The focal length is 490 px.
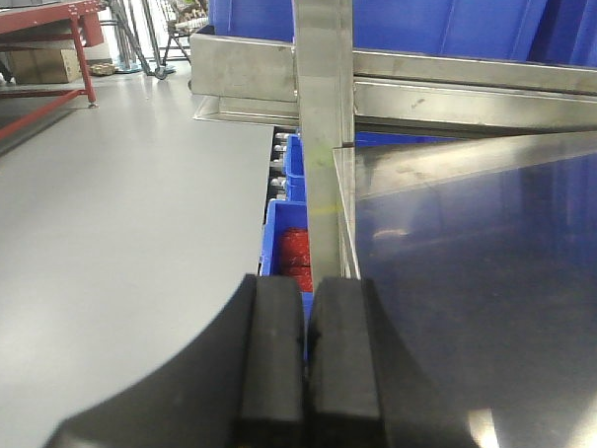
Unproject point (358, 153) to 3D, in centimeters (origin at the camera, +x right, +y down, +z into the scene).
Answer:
(7.1, -8.2, 57.0)

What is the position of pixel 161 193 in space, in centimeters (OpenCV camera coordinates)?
(-60.8, -13.4, 218.5)

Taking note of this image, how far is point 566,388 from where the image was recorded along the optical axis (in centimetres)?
26.3

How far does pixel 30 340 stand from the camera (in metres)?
1.404

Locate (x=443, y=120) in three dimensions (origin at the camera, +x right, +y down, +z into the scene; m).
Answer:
(0.175, -0.124, 0.589)

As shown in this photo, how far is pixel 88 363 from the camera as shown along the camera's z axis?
134.4 centimetres

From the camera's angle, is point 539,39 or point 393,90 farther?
point 539,39

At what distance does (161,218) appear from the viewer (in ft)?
6.503

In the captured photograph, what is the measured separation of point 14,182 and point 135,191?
0.684 metres

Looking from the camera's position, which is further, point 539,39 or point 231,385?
point 539,39

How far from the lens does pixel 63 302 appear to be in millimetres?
1530

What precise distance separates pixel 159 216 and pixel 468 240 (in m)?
1.751

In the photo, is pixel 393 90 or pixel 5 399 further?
pixel 5 399

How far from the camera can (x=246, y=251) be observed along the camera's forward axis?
5.946 feet

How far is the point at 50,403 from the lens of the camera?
4.081 feet

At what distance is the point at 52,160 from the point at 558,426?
283.2cm

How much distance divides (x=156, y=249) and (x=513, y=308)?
1.596 meters

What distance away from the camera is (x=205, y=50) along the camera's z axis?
57.8 centimetres

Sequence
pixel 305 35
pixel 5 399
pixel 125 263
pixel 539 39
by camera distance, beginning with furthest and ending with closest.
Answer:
1. pixel 125 263
2. pixel 5 399
3. pixel 539 39
4. pixel 305 35

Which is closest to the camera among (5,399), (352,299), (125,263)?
(352,299)

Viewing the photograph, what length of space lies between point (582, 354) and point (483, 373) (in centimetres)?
6.1

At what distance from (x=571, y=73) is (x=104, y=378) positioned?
124.0cm

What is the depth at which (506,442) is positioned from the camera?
234 millimetres
